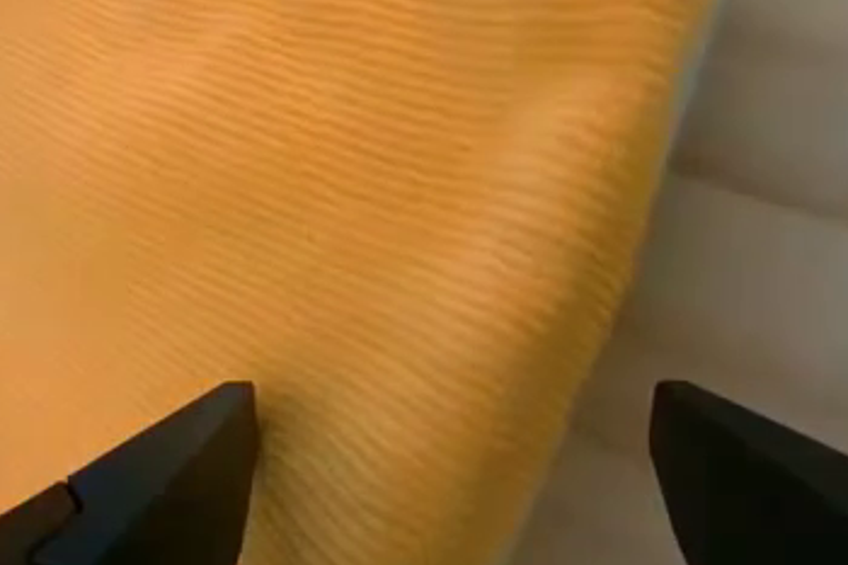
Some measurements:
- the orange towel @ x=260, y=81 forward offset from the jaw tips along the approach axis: 3 centimetres
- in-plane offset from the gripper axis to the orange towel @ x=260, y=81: 3 centimetres left, 4 centimetres up
